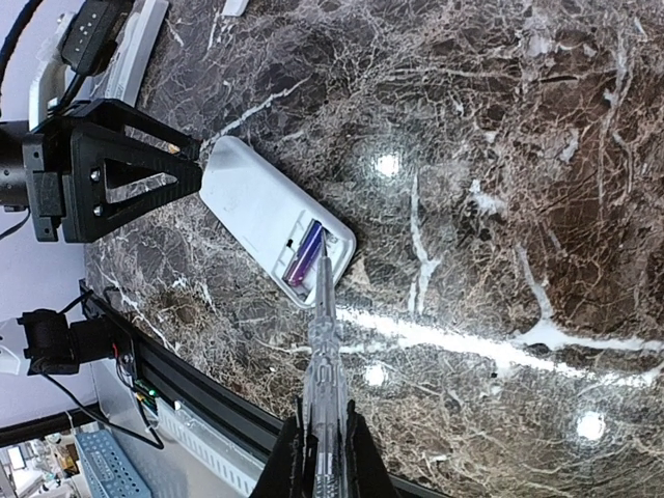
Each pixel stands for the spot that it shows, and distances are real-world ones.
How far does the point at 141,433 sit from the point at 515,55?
625 mm

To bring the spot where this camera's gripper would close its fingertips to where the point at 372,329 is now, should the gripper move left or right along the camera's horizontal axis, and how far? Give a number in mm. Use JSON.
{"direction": "right", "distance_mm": 28}

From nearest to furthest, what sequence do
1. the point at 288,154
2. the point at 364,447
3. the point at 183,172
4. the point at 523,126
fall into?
the point at 364,447, the point at 523,126, the point at 183,172, the point at 288,154

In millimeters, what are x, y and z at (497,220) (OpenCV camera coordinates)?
(79, -13, 148)

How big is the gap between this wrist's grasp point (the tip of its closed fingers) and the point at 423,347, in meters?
0.097

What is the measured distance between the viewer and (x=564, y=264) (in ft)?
0.425

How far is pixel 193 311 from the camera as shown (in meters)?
0.309

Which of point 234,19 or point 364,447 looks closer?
point 364,447

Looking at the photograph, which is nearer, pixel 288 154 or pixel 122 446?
pixel 288 154

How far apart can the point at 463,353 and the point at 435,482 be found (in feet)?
0.289

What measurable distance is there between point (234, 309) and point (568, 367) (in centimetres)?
22.8

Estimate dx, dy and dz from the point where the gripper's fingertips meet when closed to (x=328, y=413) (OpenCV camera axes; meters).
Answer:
(0.001, -0.010, -0.008)

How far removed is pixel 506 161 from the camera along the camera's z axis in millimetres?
142

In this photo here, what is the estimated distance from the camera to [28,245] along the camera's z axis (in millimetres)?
496

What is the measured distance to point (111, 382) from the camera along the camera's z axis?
0.519 metres

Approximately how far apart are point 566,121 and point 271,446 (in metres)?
0.296

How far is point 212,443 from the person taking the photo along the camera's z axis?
31.3 cm

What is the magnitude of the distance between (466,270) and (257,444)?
22.9cm

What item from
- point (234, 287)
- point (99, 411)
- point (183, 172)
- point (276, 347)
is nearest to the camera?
point (183, 172)

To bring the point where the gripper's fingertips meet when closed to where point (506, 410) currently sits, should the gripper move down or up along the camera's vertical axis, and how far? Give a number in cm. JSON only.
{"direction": "down", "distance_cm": 2.8}

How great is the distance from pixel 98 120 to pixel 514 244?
253 mm

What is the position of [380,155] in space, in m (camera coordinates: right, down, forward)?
(0.031, -0.050, 0.182)

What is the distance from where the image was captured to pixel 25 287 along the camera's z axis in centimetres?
50.2

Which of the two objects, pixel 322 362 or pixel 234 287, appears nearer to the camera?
pixel 322 362

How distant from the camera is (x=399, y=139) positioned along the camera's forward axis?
174 mm

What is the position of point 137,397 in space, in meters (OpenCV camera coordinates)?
(-0.261, 0.209, 0.426)

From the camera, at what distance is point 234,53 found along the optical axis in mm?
249
